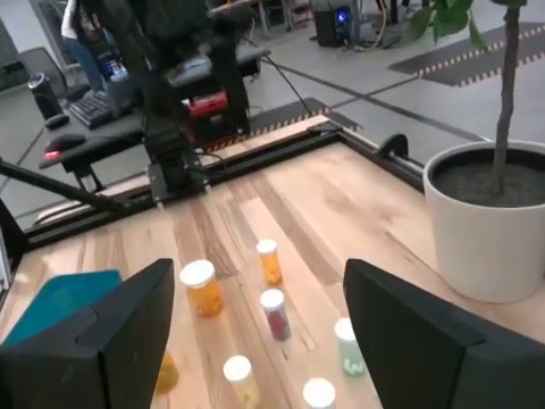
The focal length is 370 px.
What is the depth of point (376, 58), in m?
4.365
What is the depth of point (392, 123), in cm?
284.9
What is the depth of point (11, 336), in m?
0.466
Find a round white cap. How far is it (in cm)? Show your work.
Pixel: (237, 367)
Edges: (223, 368), (251, 368)
Apparent size = 251 − 223 = 28 px
True size ≈ 2.7 cm
Distance from the camera = focal length × true size / apparent size = 370 × 2.7 / 28 = 35.7 cm
